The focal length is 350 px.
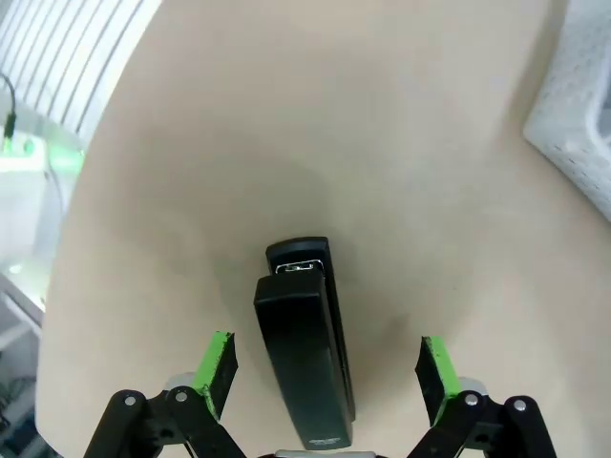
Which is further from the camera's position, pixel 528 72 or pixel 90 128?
pixel 90 128

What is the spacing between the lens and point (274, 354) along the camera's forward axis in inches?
5.49

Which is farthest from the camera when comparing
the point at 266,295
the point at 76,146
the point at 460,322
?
the point at 76,146

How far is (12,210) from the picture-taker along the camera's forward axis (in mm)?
257

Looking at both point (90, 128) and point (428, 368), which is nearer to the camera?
point (428, 368)

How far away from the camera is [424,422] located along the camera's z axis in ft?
0.650

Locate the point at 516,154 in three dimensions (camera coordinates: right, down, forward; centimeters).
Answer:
(11.4, -4.5, 16.1)

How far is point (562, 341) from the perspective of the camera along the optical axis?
180 mm

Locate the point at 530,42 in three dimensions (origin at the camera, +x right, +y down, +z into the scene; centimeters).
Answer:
(12.9, -11.2, 14.6)

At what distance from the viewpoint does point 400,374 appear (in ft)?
0.628

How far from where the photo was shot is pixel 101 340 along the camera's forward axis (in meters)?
0.206

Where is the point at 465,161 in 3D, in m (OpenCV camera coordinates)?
(0.083, -0.039, 0.165)

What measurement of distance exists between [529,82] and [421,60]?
0.066m

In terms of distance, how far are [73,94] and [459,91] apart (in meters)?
0.380

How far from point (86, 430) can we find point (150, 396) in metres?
0.109

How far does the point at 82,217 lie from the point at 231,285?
0.108 meters

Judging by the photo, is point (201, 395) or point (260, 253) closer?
point (201, 395)

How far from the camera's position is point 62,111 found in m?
0.306

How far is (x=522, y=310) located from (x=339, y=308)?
0.114 meters

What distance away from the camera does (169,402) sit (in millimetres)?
101

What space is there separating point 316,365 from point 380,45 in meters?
0.159

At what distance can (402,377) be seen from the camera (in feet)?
0.629

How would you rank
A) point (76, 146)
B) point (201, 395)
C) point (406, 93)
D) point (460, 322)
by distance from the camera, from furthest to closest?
1. point (76, 146)
2. point (460, 322)
3. point (406, 93)
4. point (201, 395)
